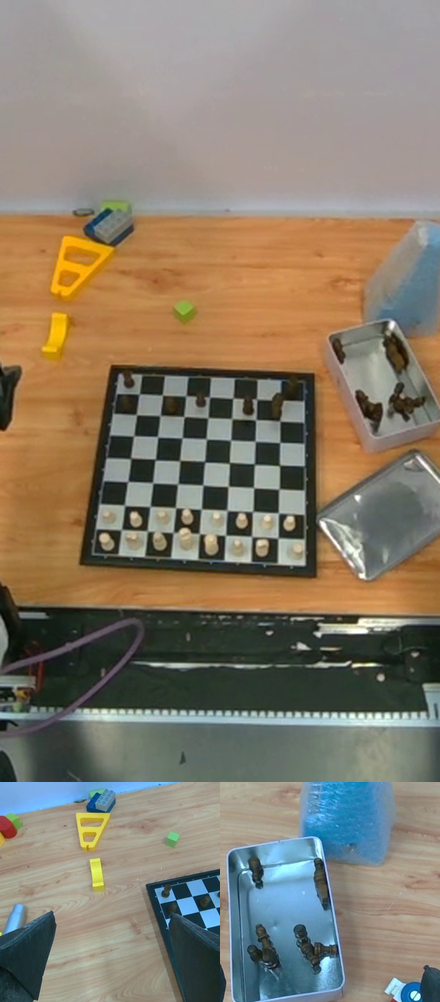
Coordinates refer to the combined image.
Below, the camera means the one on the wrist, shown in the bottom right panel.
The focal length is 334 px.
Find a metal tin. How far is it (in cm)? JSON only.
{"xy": [239, 933], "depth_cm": 38.8}
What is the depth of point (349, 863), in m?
0.440
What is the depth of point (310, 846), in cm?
41.3
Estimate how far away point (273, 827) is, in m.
0.469
